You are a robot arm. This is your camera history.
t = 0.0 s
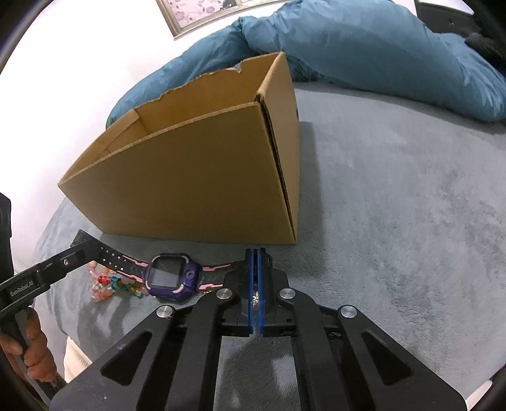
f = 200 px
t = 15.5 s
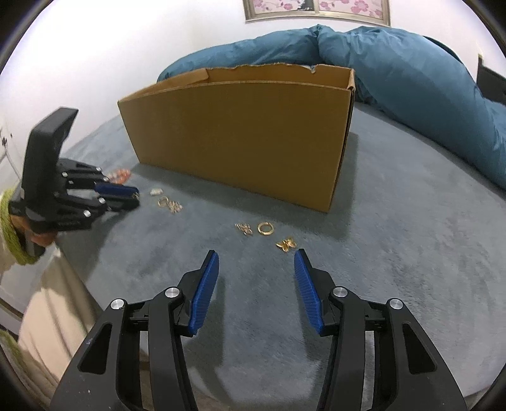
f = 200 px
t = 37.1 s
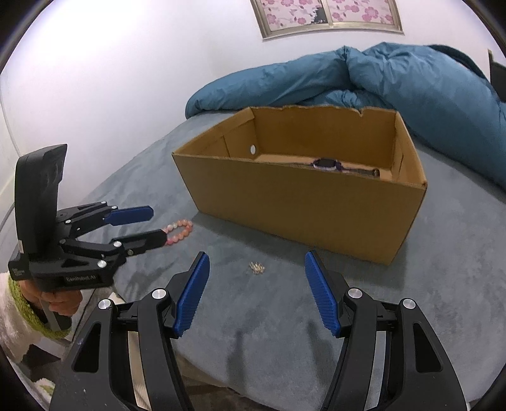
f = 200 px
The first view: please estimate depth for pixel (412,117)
22.2 cm

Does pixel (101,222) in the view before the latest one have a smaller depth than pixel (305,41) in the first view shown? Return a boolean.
true

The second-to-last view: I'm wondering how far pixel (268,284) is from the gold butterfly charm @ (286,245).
3.6 cm

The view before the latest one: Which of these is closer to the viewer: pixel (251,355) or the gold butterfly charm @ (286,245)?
pixel (251,355)

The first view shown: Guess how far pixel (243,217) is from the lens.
12.8 cm

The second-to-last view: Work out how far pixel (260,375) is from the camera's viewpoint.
8.5 cm

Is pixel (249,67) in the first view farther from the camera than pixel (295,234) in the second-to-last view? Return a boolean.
true

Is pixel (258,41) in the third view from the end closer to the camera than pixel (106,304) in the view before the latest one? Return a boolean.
false

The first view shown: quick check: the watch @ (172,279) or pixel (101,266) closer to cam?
the watch @ (172,279)

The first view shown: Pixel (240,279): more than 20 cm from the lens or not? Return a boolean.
false

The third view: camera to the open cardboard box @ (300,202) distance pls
18.1 cm

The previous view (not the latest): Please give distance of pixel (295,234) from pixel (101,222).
22.3 cm

